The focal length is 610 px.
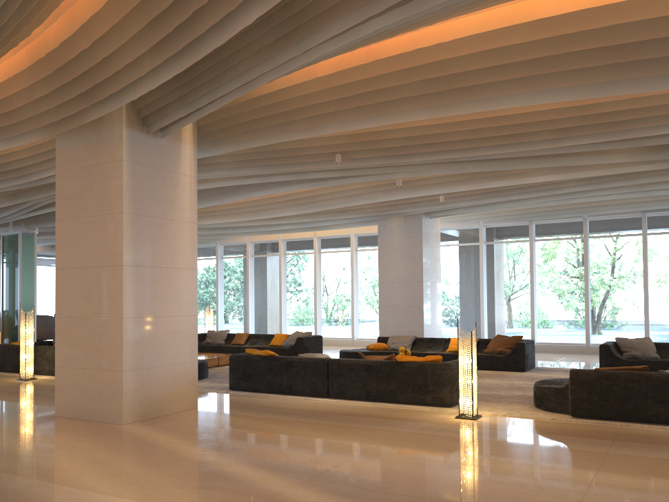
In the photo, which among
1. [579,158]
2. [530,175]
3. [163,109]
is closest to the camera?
[163,109]

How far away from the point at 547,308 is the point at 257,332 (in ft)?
32.1

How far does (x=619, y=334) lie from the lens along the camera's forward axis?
15.2 metres

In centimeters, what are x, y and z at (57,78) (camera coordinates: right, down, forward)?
(-297, -185, 675)

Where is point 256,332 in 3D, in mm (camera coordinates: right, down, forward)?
(-2685, 2835, 21063)

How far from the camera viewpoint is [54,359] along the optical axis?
11.9m

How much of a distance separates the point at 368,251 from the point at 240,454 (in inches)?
537

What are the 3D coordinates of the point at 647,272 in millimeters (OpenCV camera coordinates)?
(7688, 523, 14784)

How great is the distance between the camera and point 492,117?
8.27 meters

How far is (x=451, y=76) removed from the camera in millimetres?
6560

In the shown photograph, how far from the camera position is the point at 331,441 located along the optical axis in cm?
610

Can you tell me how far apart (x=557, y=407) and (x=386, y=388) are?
2228mm

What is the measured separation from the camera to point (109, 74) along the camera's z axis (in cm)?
618

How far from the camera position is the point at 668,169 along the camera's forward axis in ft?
34.6

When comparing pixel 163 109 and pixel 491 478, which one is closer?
pixel 491 478

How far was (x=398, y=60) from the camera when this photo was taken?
6479 millimetres

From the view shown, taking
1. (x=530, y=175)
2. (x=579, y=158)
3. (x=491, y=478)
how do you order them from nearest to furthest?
(x=491, y=478) → (x=579, y=158) → (x=530, y=175)

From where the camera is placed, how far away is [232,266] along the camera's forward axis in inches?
858

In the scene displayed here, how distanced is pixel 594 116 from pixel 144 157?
18.7 ft

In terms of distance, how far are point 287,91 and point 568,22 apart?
10.6ft

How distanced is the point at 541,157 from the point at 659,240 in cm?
744

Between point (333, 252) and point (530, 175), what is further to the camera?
point (333, 252)

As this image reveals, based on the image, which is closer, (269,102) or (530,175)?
(269,102)
